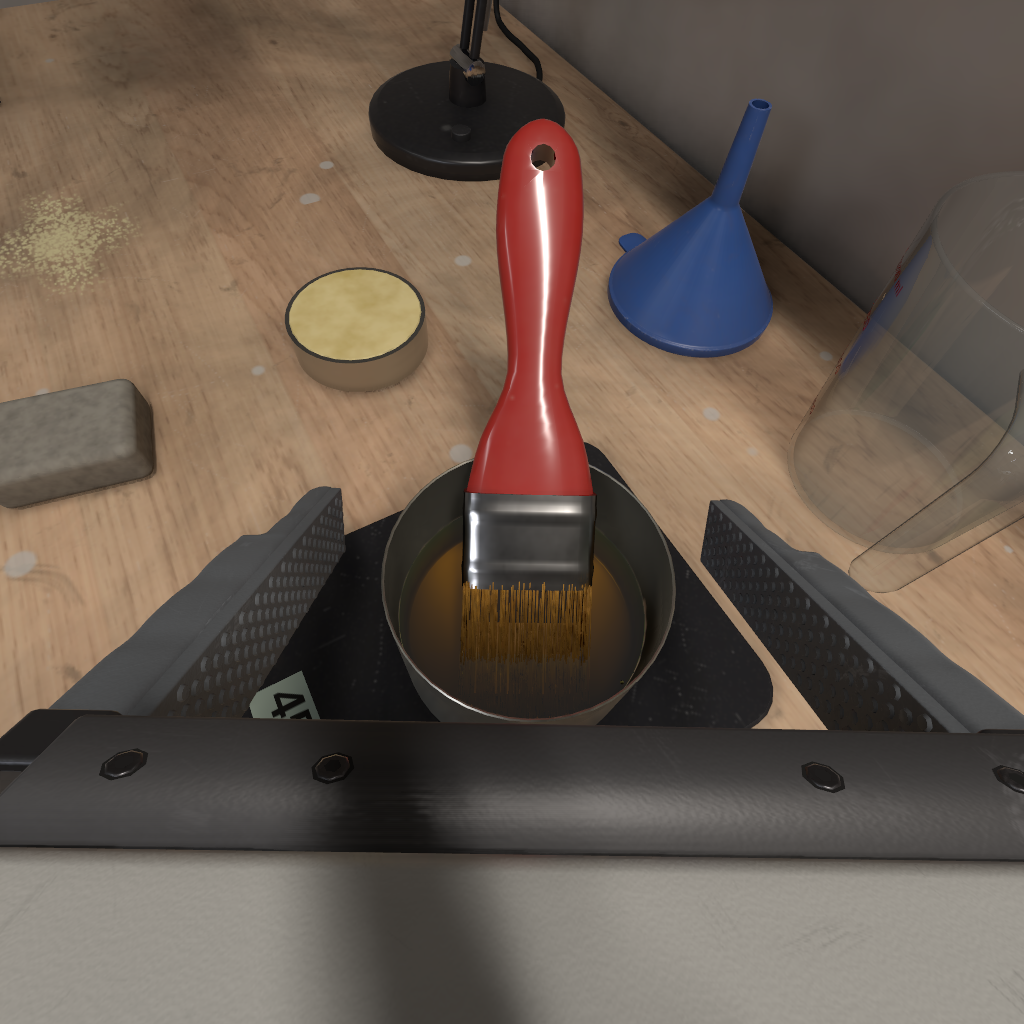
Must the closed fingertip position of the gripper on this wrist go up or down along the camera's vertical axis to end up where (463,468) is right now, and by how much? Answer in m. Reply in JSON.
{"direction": "up", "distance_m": 0.022}

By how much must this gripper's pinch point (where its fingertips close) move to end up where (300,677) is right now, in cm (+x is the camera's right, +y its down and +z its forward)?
(-9.7, 6.7, 4.4)

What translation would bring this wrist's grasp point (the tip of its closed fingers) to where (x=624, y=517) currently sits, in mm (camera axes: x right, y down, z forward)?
(41, -2, 29)

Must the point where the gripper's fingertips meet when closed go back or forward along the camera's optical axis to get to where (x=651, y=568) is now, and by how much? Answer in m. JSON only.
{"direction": "forward", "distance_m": 0.022}

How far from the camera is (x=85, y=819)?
61 millimetres

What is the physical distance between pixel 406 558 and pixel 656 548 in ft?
0.327

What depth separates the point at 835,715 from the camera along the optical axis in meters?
0.126

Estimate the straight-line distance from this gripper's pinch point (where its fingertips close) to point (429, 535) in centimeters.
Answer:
6.0

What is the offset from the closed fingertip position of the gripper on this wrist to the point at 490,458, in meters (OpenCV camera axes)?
(-0.013, -0.025, 0.009)

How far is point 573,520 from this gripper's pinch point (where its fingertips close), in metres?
0.022

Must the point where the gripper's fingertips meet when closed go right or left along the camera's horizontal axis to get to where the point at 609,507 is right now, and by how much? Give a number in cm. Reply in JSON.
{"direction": "right", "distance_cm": 3.6}

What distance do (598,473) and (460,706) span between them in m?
0.103

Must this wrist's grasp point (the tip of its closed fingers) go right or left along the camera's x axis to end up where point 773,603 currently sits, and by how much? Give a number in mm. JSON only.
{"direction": "right", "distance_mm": 66}

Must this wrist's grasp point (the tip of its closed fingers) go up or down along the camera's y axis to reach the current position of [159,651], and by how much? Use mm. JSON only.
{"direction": "down", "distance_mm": 21}

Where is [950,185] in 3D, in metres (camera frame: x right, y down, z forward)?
(0.257, -0.192, 0.342)

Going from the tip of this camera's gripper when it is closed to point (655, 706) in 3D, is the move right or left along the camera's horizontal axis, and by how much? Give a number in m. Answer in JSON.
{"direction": "right", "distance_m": 0.058}

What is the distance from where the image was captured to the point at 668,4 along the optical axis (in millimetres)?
459

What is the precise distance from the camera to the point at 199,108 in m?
0.509

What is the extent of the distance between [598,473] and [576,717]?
9.3 cm

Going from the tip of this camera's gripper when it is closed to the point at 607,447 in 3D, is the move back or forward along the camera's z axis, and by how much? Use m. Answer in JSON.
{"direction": "forward", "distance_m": 0.137}
